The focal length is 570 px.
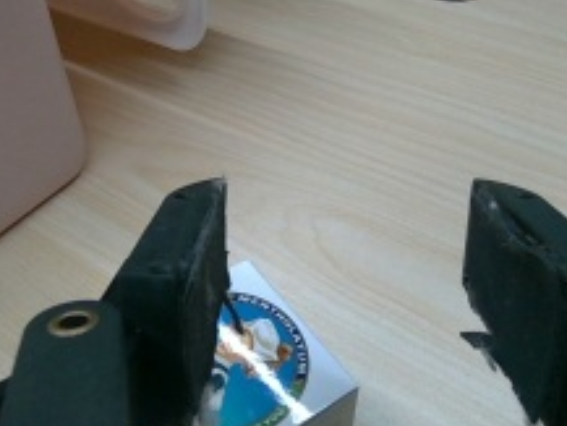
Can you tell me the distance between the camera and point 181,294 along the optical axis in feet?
0.239

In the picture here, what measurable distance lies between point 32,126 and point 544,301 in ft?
0.694

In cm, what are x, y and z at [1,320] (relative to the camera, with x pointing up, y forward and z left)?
(-3.9, 21.3, 10.4)

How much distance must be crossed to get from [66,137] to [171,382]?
19.7cm

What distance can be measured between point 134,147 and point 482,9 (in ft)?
0.844

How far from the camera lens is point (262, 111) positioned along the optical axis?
301 millimetres

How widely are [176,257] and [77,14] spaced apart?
30.6 cm

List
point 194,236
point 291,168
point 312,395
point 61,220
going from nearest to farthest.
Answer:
point 194,236 < point 312,395 < point 61,220 < point 291,168

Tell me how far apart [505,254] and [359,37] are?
0.297 meters

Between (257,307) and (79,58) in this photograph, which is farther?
(79,58)

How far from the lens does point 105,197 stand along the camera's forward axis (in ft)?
0.844

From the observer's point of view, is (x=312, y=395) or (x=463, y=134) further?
(x=463, y=134)

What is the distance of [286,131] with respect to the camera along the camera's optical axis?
0.288 metres

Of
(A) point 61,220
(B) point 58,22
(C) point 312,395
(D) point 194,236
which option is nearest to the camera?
(D) point 194,236

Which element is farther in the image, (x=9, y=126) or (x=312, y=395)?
(x=9, y=126)

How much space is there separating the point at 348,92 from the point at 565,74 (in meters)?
0.131

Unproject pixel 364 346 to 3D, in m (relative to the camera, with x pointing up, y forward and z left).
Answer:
(-0.047, 0.203, -0.029)

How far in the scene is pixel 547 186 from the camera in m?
0.259

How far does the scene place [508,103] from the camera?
30.5 centimetres

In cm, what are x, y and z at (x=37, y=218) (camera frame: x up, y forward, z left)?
(-0.2, 24.8, 10.6)

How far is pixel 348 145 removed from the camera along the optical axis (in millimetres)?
281

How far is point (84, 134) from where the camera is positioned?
28.8 centimetres

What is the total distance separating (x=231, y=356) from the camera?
0.129 m
